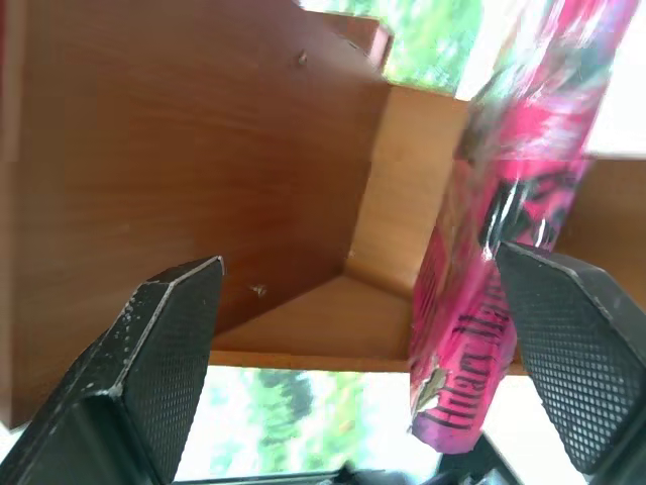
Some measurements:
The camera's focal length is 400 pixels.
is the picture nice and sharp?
no, it's a bit blurry, and the bright areas are washed out.
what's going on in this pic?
a shiny pink package is near a gripper's two black fingers, in front of a brown wooden shelf or cabinet.
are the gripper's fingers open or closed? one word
open
How much distance separates the camera from the surface at [188, 291]?
Approx. 81 mm
The surface at [141, 382] is how far from the point at [467, 323]?
Approx. 98 mm
